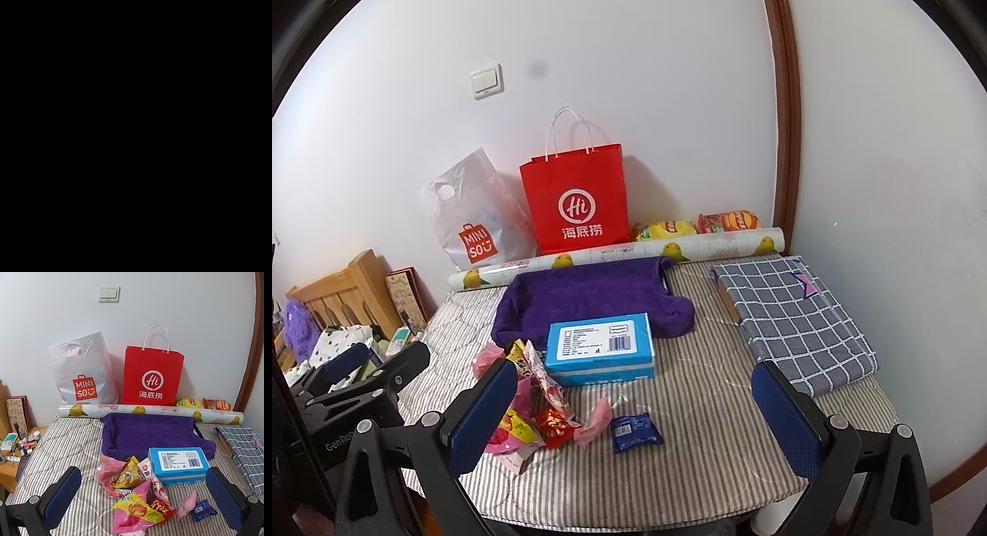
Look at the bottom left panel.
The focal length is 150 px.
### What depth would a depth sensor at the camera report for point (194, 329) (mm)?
604 mm

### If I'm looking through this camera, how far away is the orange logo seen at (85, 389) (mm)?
565 mm

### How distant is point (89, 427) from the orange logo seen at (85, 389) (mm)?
148 mm

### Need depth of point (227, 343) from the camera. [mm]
627 mm

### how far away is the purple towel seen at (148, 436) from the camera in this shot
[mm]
510 mm

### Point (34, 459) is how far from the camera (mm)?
371 mm

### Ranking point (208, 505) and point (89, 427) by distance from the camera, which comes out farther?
point (89, 427)

